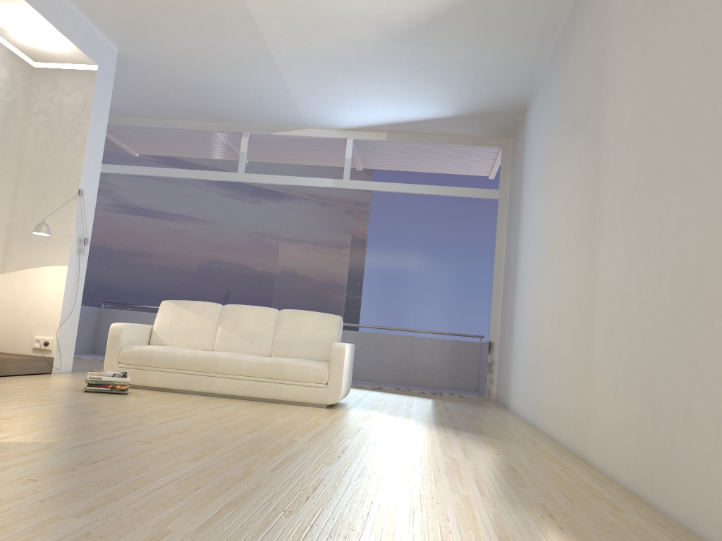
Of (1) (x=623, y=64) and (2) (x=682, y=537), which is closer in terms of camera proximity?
(2) (x=682, y=537)

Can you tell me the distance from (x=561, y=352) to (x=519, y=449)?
961mm

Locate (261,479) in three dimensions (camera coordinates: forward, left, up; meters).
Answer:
(2.50, 0.40, -0.83)

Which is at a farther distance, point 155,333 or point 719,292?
point 155,333

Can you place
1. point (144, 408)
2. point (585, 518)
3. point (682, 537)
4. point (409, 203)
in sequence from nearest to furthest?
point (682, 537)
point (585, 518)
point (144, 408)
point (409, 203)

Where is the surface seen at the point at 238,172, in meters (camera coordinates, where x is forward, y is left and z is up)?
(9.02, 1.76, 1.42)

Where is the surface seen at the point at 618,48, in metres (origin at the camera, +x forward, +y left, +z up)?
(3.77, -1.55, 1.34)

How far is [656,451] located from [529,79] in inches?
197

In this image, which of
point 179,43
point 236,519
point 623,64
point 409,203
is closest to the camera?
point 236,519

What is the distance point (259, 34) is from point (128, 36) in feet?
4.81

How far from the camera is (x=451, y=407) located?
664cm

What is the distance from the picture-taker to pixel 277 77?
24.1ft

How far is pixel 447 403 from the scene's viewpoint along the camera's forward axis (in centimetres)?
705

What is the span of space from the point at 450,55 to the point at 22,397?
16.2ft

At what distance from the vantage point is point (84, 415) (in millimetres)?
3710

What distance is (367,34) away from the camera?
613 cm

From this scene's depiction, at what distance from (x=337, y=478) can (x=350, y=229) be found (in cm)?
632

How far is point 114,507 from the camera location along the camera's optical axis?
1933mm

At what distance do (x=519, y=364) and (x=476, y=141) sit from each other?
3.58 m

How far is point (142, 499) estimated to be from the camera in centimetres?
205

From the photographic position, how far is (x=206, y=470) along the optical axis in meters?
2.57

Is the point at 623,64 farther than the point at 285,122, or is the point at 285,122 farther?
the point at 285,122

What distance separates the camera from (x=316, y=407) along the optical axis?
17.7 ft
